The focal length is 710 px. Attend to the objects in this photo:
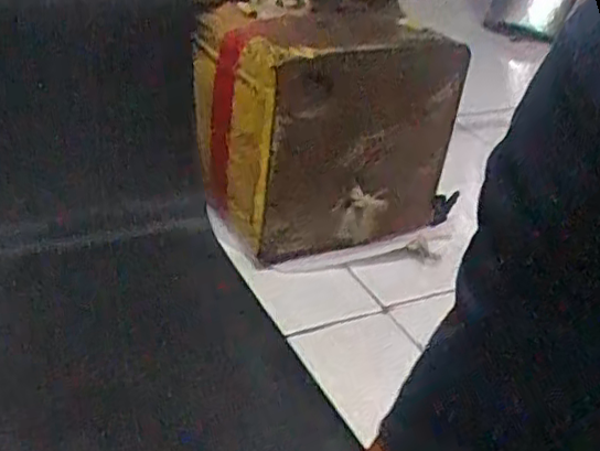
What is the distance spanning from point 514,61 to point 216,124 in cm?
108.3

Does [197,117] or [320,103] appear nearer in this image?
[320,103]

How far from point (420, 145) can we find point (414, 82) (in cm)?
7.1

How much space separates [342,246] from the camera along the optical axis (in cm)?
79.1

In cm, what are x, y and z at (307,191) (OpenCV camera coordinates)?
(0.7, -3.6, 73.5)

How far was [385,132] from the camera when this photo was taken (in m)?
0.736

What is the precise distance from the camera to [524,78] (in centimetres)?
167.5

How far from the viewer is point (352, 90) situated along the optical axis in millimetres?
689

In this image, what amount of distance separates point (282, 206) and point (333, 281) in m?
0.100

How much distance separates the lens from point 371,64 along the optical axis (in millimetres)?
683

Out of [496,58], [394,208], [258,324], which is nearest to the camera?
[258,324]

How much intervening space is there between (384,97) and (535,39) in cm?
116.8

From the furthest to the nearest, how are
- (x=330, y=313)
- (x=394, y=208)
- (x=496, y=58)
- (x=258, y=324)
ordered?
1. (x=496, y=58)
2. (x=394, y=208)
3. (x=330, y=313)
4. (x=258, y=324)

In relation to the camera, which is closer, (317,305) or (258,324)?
(258,324)

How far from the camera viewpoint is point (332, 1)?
76.5 cm

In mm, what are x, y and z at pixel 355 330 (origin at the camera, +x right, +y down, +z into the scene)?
(55, 103, 694)

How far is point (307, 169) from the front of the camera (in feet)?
2.357

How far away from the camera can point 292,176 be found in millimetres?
717

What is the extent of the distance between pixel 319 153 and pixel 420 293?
0.605 feet

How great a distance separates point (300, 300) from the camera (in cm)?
72.5

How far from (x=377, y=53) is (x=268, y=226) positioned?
0.208 meters

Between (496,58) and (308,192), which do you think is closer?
(308,192)

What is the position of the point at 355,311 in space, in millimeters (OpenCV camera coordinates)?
(57, 88, 721)
